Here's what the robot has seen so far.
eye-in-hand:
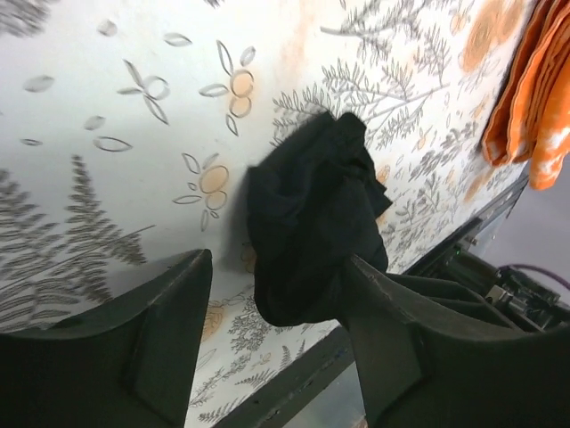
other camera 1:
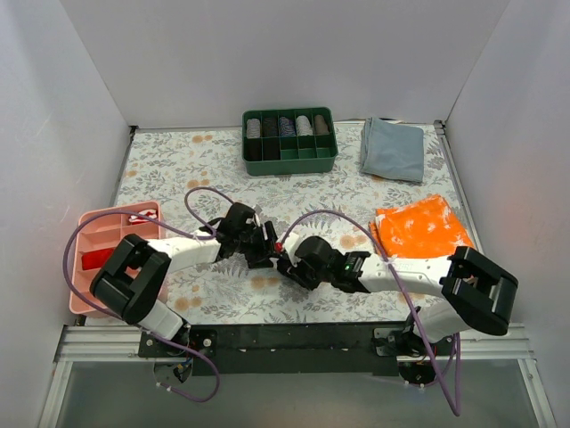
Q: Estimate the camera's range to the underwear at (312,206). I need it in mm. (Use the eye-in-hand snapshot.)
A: It's 145 millimeters away.
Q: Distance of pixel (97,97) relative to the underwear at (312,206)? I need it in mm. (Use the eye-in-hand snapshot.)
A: Somewhere around 86 millimeters.
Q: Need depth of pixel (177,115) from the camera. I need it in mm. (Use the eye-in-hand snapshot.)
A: 111 millimeters or so.
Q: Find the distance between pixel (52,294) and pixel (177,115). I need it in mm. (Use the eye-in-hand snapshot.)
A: roughly 71 millimeters
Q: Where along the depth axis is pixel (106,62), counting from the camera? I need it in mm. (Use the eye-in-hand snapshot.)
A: 91 millimeters.
